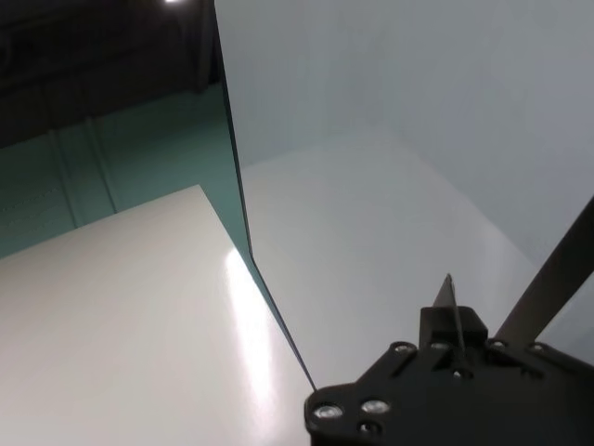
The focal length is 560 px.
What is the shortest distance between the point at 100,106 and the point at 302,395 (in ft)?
4.73

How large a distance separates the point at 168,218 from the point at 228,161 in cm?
35.4

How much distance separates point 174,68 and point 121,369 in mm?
1286

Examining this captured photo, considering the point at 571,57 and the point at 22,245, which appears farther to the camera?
the point at 22,245

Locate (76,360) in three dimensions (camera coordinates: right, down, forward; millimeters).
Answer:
(-597, 339, 1478)

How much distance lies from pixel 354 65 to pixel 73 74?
7.011 ft

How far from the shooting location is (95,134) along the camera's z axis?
213.4 centimetres

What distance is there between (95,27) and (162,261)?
41.97 inches

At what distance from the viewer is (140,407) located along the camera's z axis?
138.0cm

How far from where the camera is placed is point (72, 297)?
1616 millimetres

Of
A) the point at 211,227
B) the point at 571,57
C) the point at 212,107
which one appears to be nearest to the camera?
the point at 571,57

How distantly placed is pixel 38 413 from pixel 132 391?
0.748ft

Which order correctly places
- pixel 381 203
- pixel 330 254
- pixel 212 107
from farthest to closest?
pixel 212 107, pixel 330 254, pixel 381 203

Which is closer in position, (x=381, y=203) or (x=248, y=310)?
(x=381, y=203)

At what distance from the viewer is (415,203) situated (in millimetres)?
293

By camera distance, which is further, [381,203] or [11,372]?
[11,372]

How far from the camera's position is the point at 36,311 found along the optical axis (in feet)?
5.22

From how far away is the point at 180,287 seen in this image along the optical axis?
161.7cm

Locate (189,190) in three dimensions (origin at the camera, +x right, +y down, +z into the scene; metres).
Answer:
(-0.393, -0.139, 1.909)

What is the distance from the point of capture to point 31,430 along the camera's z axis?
136.0cm

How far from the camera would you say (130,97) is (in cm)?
221.9

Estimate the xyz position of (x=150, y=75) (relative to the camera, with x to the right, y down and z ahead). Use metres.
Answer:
(-0.611, -0.613, 2.235)

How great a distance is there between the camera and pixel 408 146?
27.6cm
